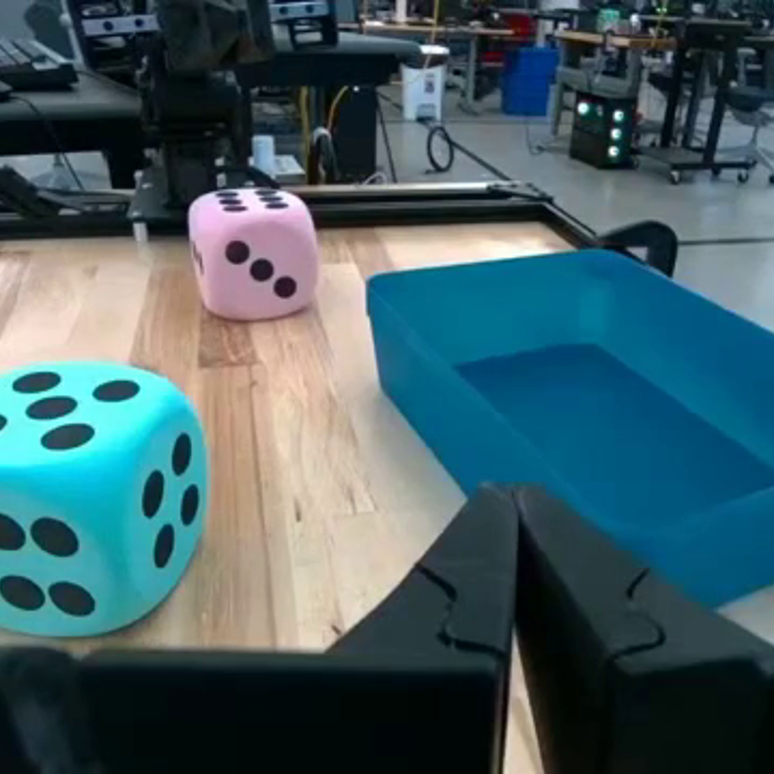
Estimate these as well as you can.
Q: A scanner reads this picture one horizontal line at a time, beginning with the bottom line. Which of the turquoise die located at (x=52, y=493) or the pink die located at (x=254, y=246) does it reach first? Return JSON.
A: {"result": "the turquoise die"}
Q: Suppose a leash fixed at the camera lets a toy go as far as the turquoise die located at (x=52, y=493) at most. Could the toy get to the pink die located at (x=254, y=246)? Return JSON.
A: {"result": "no"}
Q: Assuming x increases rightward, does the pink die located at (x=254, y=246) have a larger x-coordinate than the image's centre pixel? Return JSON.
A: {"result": "no"}
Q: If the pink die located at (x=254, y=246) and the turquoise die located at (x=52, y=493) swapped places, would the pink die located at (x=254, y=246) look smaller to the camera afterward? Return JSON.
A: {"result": "no"}
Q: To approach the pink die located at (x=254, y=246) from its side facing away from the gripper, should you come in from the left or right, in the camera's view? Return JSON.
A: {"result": "left"}
